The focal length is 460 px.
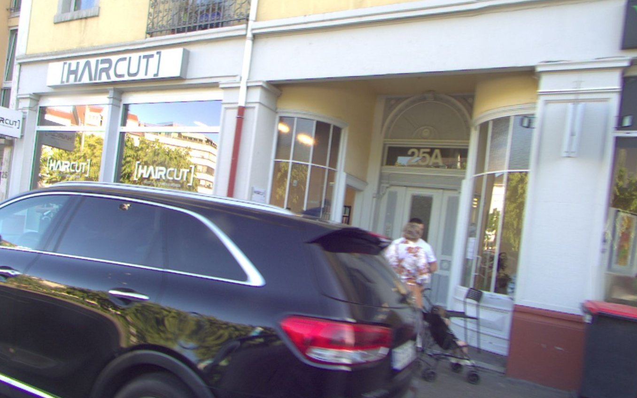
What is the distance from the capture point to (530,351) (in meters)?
5.52

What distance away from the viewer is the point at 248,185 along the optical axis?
24.8ft

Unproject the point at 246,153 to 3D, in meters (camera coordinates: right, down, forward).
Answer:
(-1.20, -0.71, 7.63)

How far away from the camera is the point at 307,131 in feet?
26.5

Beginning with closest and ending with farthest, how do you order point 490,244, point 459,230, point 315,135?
1. point 459,230
2. point 315,135
3. point 490,244

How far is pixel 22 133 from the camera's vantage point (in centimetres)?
1050

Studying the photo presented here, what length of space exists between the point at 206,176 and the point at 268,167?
7094 millimetres

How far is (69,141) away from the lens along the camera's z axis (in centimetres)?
1177

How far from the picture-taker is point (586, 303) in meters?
5.43

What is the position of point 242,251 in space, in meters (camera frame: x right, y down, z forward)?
(-0.39, 0.26, 2.31)

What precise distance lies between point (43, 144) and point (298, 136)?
696 cm

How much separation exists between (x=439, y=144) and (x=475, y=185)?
6.57ft

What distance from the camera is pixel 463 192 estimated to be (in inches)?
355

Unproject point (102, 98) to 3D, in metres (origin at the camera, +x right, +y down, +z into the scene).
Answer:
(-4.62, -2.06, 9.66)

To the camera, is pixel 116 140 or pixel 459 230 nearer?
pixel 459 230

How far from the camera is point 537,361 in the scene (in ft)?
18.0

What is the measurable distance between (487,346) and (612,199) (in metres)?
2.28

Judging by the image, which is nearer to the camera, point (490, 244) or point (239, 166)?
point (239, 166)

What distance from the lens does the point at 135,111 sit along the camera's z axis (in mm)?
9431

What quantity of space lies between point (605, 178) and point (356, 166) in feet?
13.9

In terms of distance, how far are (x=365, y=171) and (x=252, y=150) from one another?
8.91ft

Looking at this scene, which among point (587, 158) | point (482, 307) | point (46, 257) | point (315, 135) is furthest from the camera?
point (315, 135)

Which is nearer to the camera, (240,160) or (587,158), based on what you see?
(587,158)
